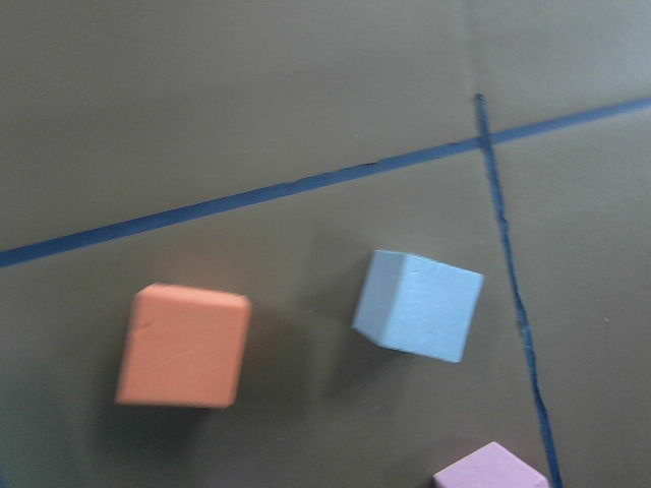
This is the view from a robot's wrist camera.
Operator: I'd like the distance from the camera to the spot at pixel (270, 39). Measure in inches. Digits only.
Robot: 13
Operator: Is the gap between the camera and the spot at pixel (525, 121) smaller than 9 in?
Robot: No.
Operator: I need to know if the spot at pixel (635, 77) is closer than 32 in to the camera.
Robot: Yes.
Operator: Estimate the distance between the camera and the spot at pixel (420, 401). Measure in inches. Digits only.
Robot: 15
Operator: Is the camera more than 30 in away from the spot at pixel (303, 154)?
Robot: No.
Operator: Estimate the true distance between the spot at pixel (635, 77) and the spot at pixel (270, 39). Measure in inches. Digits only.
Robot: 13
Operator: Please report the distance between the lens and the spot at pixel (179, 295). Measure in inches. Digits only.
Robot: 11
